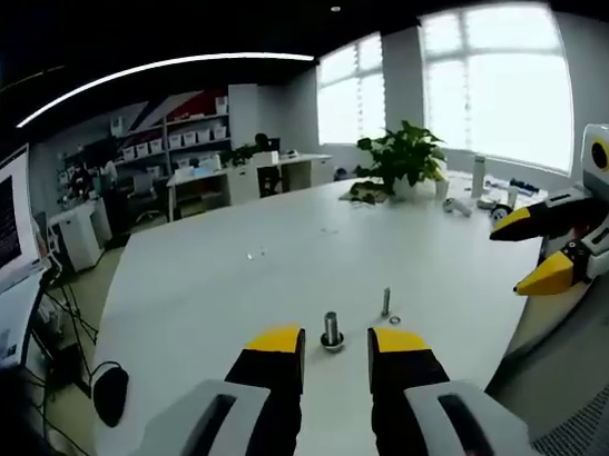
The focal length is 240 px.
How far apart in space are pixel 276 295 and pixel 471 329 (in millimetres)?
377

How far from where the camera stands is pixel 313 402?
24.1 cm

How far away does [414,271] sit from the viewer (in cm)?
48.1

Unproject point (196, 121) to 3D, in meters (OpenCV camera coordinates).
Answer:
(-2.488, -2.330, 4.497)

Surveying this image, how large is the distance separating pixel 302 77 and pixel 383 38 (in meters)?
2.400

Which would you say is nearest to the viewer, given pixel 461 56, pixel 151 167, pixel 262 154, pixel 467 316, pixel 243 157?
pixel 467 316

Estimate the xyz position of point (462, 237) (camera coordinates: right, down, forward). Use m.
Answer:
(0.478, 0.031, 0.600)

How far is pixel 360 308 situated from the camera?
40.2 cm

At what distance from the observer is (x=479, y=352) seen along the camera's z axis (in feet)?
0.809

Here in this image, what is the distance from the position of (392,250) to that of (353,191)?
0.444 metres

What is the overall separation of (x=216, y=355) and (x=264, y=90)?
19.479ft

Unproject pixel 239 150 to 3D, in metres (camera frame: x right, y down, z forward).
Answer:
(-0.993, -1.148, 3.323)

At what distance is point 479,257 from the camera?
19.05 inches

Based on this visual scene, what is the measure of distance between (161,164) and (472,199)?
17.504 feet

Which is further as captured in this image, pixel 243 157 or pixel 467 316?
pixel 243 157

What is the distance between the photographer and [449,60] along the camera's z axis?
68.77 inches

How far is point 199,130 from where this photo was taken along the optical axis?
4575 millimetres

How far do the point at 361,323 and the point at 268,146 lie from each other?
3789mm

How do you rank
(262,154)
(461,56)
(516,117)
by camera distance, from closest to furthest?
1. (516,117)
2. (461,56)
3. (262,154)

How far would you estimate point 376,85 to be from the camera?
285.6cm

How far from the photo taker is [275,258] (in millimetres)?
615

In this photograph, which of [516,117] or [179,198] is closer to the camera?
[516,117]
